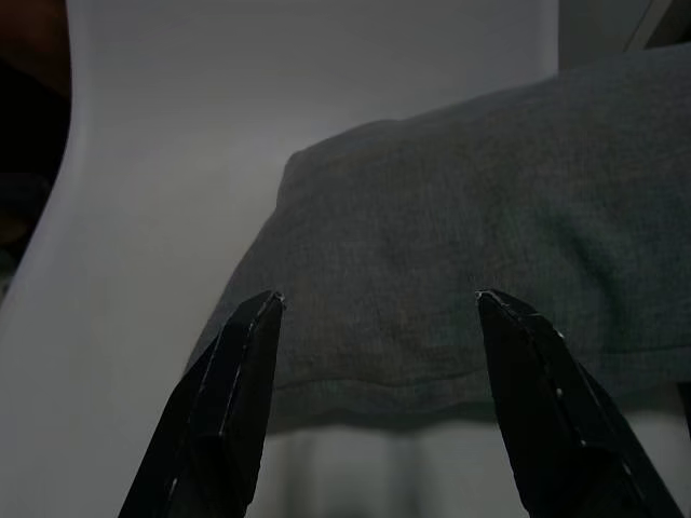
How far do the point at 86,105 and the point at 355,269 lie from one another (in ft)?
1.01

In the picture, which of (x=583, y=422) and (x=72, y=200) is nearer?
(x=583, y=422)

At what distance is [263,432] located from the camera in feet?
0.30

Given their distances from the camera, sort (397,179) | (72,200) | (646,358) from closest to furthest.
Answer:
(646,358) < (397,179) < (72,200)

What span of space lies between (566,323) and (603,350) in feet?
0.06

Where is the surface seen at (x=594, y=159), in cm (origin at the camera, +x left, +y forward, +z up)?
(-10.2, 18.3, 4.1)

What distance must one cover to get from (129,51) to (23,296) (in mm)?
206

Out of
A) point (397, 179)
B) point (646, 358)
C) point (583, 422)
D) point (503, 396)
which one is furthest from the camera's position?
point (397, 179)

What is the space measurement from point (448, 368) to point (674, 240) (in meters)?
0.10

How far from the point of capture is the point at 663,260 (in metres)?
0.17

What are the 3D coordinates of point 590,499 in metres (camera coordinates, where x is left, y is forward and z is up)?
(-0.038, 0.069, -0.038)

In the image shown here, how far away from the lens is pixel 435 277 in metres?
0.18

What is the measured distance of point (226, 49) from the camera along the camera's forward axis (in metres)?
0.37

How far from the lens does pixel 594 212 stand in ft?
0.57

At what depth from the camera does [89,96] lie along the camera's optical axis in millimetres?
362

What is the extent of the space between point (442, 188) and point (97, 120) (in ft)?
1.02

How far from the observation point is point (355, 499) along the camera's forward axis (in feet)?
0.78

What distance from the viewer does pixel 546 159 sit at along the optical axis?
0.19 metres

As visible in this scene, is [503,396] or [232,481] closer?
[232,481]

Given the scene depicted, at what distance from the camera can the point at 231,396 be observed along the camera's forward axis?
0.243 feet

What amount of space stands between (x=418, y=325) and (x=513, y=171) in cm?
8.0

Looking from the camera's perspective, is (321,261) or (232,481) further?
(321,261)

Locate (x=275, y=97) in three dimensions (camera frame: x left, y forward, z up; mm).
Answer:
(63, 385, 139)
